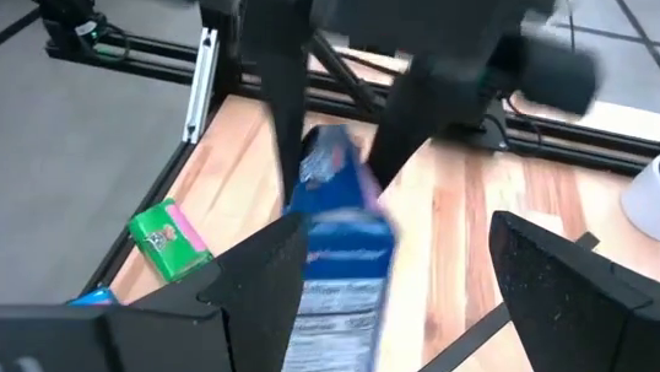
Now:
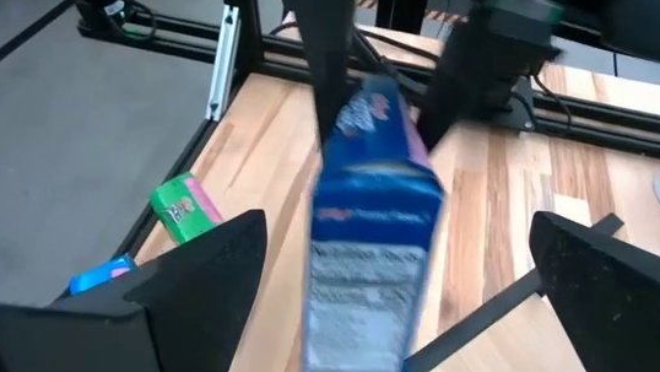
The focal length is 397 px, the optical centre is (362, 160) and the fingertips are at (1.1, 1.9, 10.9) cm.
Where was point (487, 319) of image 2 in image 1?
[477, 341]
